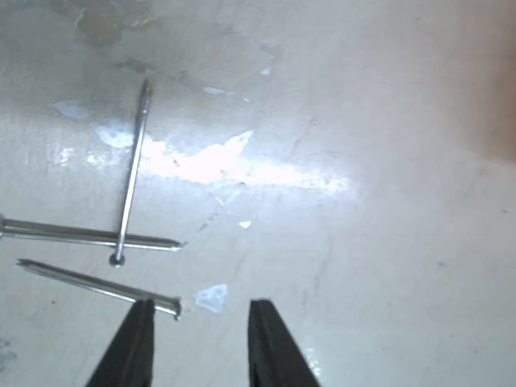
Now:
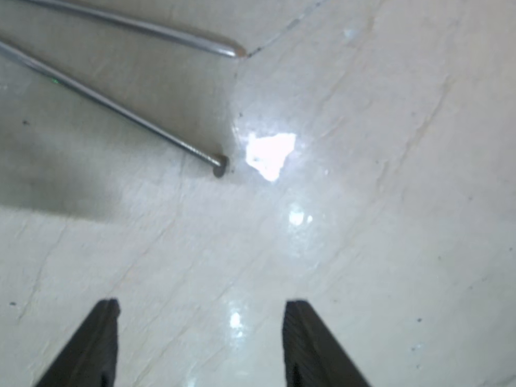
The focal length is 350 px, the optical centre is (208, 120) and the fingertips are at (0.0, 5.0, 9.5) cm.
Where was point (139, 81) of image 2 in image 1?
[115, 271]
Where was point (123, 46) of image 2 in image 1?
[102, 255]
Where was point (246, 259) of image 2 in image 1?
[217, 364]
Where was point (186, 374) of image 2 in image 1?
out of view
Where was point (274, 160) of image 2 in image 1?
[217, 300]
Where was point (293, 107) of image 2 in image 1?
[219, 269]
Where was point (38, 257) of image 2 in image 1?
[71, 376]
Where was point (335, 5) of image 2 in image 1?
[227, 212]
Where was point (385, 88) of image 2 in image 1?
[282, 247]
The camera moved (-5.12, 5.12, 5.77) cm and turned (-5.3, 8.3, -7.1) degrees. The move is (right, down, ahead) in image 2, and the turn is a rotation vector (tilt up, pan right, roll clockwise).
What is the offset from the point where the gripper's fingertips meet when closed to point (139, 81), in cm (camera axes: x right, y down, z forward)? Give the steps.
Match in image 1: (115, 271)
Lens distortion: small, but non-square pixels can throw off triangulation
Depth ≈ 9.3 cm
Right of the camera = (x − centre x) × depth ÷ focal length = (139 − 208) × 9.3 ÷ 350 = -1.8 cm
Down from the camera = (y − centre y) × depth ÷ focal length = (81 − 120) × 9.3 ÷ 350 = -1.0 cm
From the fingertips = (right, down, depth) − fingertips = (-1.8, -1.0, 9.3) − (0.0, 5.0, 9.5) = (-1.8, -6.0, -0.2) cm
Would closing now pinch that exact spot? no
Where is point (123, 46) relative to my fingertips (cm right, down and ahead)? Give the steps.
Match in image 1: (102, 255)
Lens distortion: small, but non-square pixels can throw off triangulation
Depth ≈ 8.8 cm
Right of the camera = (x − centre x) × depth ÷ focal length = (123 − 208) × 8.8 ÷ 350 = -2.1 cm
Down from the camera = (y − centre y) × depth ÷ focal length = (46 − 120) × 8.8 ÷ 350 = -1.9 cm
From the fingertips = (right, down, depth) − fingertips = (-2.1, -1.9, 8.8) − (0.0, 5.0, 9.5) = (-2.1, -6.9, -0.7) cm
Would closing now pinch that exact spot? no
